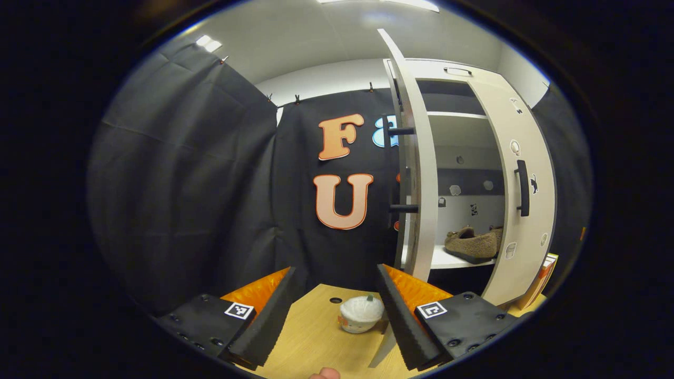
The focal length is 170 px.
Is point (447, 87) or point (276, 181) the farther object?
point (276, 181)

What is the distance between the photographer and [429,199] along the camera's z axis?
131 mm

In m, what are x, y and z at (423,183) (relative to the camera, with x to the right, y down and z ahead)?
(0.076, -0.008, 0.134)

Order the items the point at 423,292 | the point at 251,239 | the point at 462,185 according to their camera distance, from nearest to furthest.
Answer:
the point at 423,292, the point at 462,185, the point at 251,239

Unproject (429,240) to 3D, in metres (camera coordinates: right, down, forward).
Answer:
(0.082, 0.048, 0.126)

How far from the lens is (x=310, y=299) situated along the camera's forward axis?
0.647 meters

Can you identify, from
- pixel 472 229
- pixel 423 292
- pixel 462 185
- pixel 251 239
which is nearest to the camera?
pixel 423 292

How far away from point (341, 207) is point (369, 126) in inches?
22.44

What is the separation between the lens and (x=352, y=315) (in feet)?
1.158

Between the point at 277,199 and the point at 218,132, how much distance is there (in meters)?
0.523

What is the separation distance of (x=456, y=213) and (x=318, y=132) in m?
0.928

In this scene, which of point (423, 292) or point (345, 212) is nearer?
point (423, 292)

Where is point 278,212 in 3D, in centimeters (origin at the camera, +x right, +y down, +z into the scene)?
(-32.7, 13.3, 90.0)

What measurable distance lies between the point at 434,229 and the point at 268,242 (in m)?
0.861

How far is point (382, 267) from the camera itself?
135 mm

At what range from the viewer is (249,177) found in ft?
2.590

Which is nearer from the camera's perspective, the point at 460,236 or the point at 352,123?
the point at 460,236

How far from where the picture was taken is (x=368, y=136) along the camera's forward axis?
0.919 m

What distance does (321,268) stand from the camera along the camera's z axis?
0.927 metres

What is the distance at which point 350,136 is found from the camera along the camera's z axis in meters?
0.948

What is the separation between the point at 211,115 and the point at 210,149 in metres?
0.182

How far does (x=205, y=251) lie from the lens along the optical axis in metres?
0.479

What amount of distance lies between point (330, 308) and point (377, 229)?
1.664 feet
